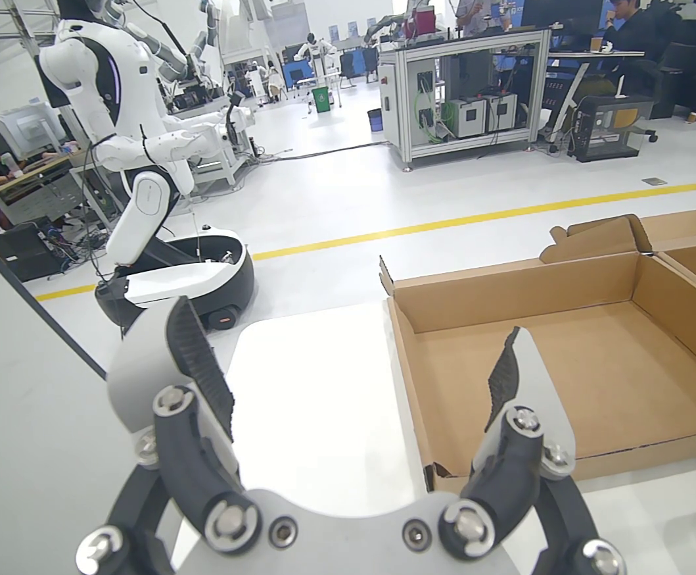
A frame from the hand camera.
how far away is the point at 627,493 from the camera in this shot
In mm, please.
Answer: About 223 millimetres
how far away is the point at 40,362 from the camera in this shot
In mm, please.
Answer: About 416 millimetres
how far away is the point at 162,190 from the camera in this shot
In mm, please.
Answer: About 1312 millimetres
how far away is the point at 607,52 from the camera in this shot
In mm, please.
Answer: About 2260 millimetres
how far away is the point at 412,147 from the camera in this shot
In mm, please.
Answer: About 2924 millimetres
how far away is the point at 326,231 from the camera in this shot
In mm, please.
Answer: About 2308 millimetres
